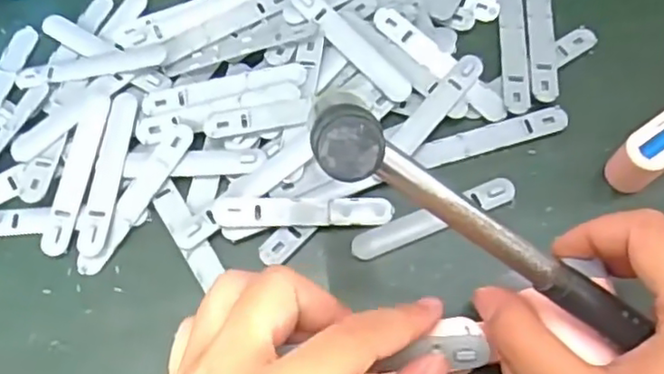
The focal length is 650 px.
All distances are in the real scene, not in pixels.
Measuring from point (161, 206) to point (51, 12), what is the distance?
159 millimetres

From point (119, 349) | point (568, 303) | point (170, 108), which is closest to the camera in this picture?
point (568, 303)

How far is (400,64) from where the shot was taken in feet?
1.23

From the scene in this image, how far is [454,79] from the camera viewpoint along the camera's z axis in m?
0.37

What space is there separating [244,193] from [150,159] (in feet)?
0.19

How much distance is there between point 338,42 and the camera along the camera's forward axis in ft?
1.25

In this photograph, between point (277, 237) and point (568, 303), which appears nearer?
point (568, 303)

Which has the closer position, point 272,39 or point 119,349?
point 119,349

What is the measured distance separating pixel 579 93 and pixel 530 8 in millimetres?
66

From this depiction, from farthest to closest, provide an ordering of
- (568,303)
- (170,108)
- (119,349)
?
1. (170,108)
2. (119,349)
3. (568,303)

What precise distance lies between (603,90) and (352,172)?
0.748 ft

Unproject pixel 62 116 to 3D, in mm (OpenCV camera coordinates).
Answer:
(-156, -41, 377)

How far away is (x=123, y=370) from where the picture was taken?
335 millimetres

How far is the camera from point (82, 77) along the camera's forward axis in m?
0.39

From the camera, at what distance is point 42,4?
417 mm

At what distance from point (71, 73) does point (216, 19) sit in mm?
93

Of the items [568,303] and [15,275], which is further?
[15,275]

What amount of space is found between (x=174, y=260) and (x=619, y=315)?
220 mm

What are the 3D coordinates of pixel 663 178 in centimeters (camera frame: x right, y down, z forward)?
(18.6, -0.5, 36.4)

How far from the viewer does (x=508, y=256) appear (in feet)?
0.82

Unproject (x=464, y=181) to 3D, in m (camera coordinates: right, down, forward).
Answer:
(0.074, -0.003, 0.361)

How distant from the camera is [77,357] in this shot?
0.34 meters

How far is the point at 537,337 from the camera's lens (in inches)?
10.58
